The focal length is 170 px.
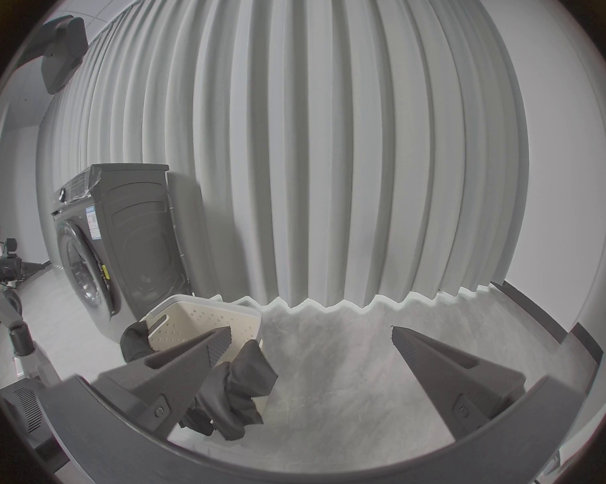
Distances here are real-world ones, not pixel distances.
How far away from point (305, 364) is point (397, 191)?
0.913 m

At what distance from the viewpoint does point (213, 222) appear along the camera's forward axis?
2.703 ft

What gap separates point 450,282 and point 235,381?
1255 millimetres

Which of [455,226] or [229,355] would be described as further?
[455,226]

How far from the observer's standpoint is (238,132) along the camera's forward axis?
2.275 feet

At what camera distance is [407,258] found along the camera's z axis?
32.91 inches

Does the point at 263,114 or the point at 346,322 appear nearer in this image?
the point at 263,114

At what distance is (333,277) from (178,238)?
849 millimetres

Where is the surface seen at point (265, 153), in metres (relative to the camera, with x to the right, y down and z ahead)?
(-0.178, -0.418, 0.744)

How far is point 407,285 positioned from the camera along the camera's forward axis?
0.891 m

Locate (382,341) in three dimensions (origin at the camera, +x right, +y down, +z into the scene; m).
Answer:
(0.380, 0.479, 0.706)

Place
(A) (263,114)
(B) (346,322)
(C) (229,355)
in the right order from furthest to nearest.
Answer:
1. (B) (346,322)
2. (A) (263,114)
3. (C) (229,355)

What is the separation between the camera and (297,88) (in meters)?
0.608

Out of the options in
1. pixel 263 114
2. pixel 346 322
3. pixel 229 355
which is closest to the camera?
pixel 229 355

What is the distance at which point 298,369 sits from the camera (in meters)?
0.607

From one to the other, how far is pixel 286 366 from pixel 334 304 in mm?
456

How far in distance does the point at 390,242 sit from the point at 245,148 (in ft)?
2.831

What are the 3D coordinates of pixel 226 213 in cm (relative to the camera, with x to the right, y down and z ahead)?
(-40.0, -14.7, 85.4)

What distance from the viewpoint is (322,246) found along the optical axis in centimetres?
84.6

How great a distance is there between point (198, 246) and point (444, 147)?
144.3cm

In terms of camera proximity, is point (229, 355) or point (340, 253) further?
point (340, 253)

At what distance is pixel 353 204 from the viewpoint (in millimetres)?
807

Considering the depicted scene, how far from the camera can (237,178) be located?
779 mm
